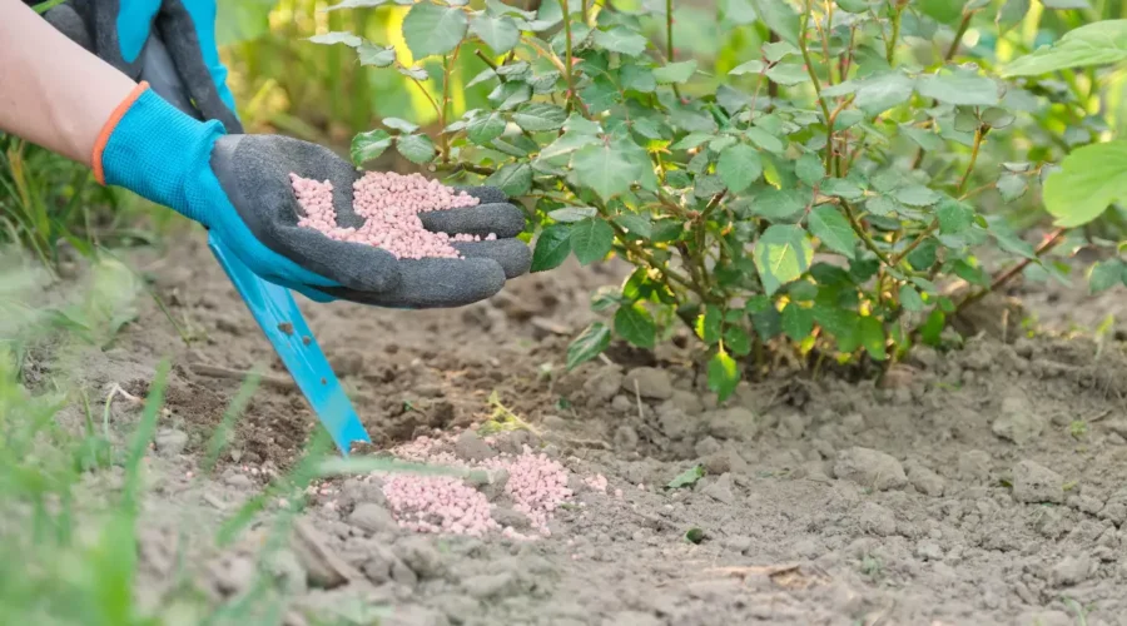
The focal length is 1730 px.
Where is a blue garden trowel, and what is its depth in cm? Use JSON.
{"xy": [296, 348], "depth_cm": 100.6}
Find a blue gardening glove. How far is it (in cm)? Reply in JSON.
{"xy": [273, 212], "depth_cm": 89.7}
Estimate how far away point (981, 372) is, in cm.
106.8
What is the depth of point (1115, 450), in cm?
98.9
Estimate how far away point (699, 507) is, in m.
0.93
